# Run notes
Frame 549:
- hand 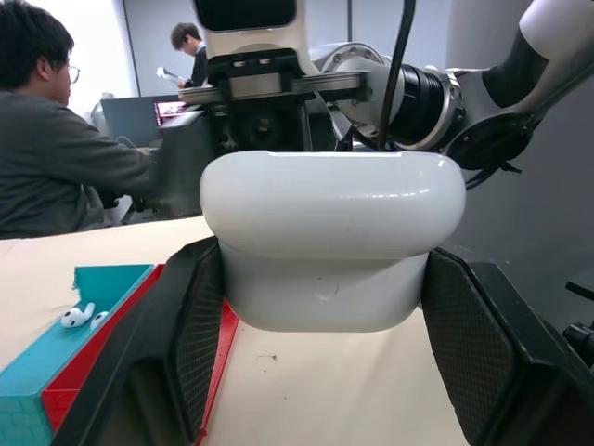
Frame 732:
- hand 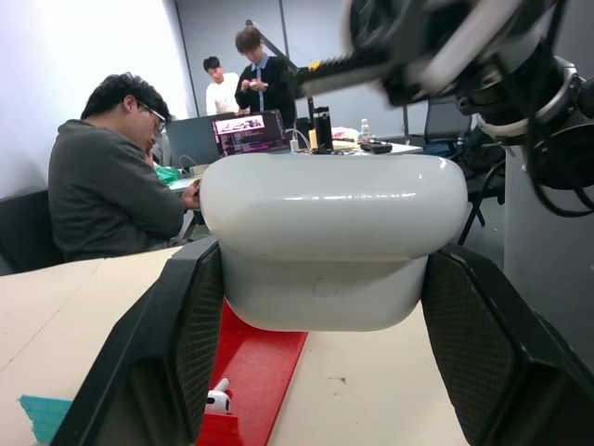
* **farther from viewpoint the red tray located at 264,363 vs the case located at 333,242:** red tray
